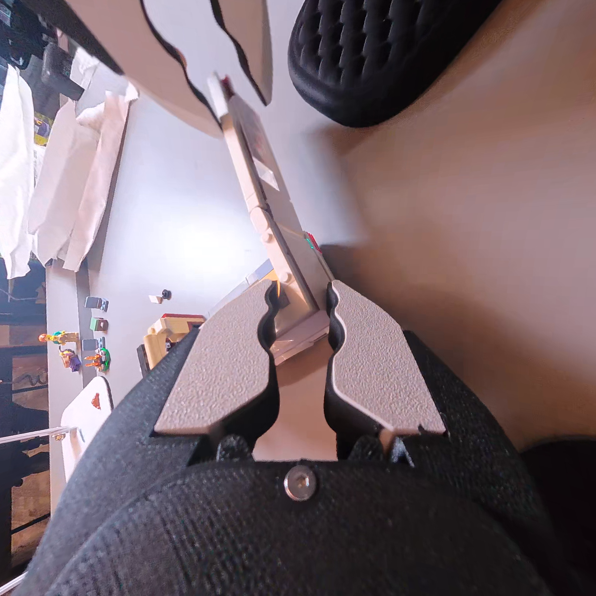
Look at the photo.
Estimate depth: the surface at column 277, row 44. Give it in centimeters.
23.6cm from the camera.
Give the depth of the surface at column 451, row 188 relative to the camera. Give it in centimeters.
Maybe 15.1cm.
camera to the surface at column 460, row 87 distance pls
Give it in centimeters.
The camera is 15.2cm from the surface at column 460, row 87.
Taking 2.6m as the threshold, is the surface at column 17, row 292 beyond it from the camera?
no
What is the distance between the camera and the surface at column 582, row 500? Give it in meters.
0.100m from the camera.
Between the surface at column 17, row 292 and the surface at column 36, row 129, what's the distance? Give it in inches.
They're about 58.9in apart.
